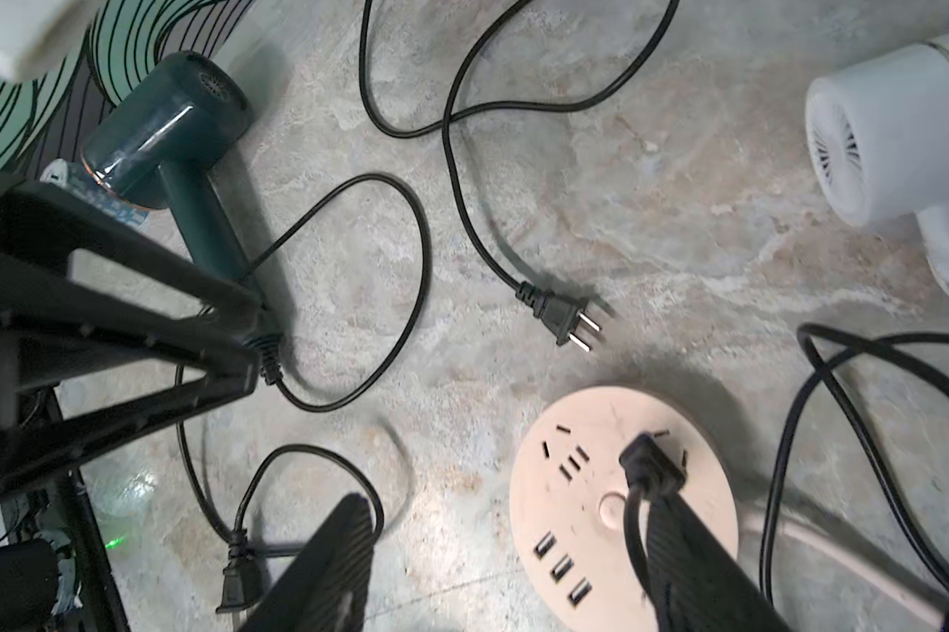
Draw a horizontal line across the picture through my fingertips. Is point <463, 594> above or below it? In the picture, point <463, 594> is below the fingertips.
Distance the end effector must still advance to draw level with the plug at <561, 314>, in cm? About 16.9 centimetres along the axis.
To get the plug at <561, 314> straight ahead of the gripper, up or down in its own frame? The gripper should go down.
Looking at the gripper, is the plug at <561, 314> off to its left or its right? Hmm, right.
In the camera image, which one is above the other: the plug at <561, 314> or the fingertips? In the camera image, the plug at <561, 314> is above the fingertips.
